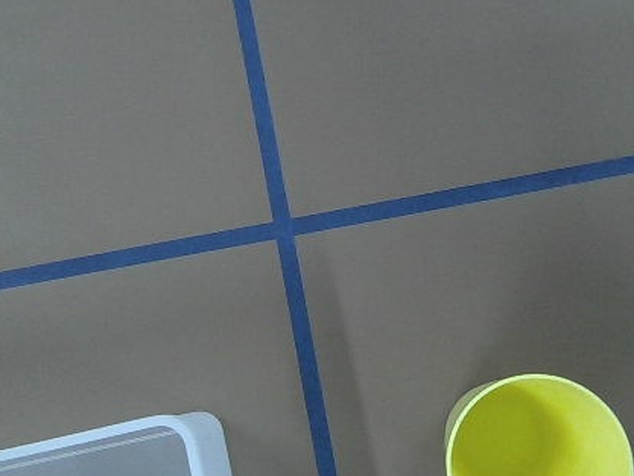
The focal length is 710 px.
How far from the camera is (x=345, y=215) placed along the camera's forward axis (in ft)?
1.288

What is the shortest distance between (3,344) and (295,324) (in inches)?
6.47

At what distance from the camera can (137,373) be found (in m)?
0.387

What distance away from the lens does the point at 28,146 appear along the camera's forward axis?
0.406 m

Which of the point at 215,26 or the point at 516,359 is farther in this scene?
the point at 215,26

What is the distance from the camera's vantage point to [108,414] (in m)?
0.385

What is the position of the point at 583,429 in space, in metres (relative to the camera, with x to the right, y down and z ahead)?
(0.127, 0.091, 0.337)

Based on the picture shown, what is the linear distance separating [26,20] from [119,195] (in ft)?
0.392

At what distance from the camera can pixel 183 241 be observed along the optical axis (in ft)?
1.296

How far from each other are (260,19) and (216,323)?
0.175 m

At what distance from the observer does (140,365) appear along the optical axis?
0.387 metres

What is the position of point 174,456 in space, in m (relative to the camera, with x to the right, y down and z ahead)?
(-0.077, 0.118, 0.379)

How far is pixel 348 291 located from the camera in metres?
0.387

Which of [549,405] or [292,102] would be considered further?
[292,102]

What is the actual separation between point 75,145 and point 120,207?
0.149 feet

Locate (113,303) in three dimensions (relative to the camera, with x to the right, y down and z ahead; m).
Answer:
(-0.114, 0.037, 0.392)

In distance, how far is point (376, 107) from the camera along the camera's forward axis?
1.311ft

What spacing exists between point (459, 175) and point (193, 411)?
0.195 metres

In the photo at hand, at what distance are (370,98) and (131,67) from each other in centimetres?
13.8

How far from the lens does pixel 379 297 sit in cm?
38.6

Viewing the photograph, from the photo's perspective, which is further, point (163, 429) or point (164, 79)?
point (164, 79)
